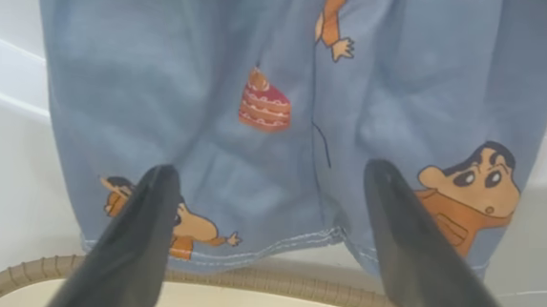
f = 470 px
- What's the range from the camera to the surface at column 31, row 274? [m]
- About 0.27 metres from the camera.
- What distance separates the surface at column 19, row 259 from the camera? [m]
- About 0.29 metres from the camera.
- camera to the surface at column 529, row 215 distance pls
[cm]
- 20 centimetres.
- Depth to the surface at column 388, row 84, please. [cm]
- It's about 13 centimetres away.
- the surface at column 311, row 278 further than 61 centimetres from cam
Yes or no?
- No.
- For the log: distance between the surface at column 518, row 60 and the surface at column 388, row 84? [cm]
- Close to 4 centimetres.
